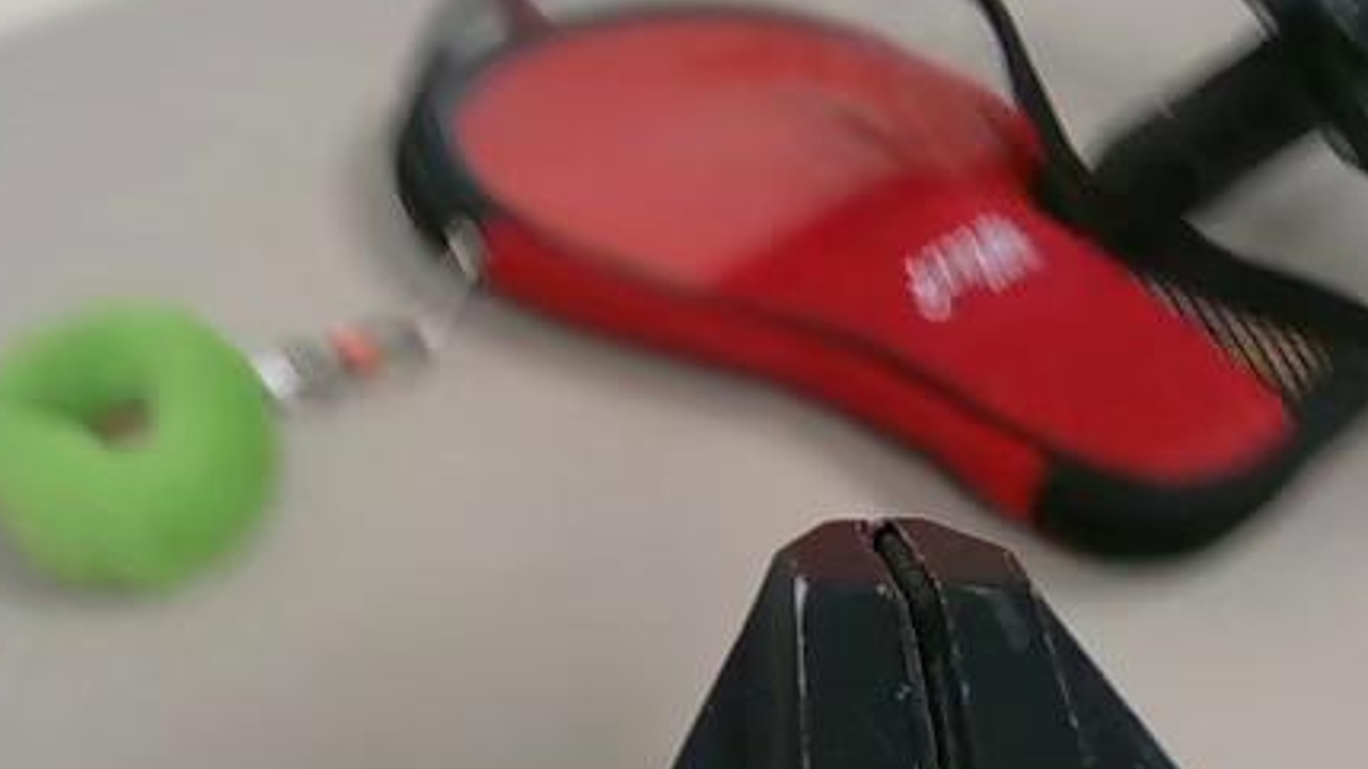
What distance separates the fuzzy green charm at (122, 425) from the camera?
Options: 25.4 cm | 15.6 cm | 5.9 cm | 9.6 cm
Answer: 25.4 cm
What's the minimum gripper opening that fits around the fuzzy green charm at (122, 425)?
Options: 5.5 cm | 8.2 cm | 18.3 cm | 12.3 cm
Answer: 5.5 cm
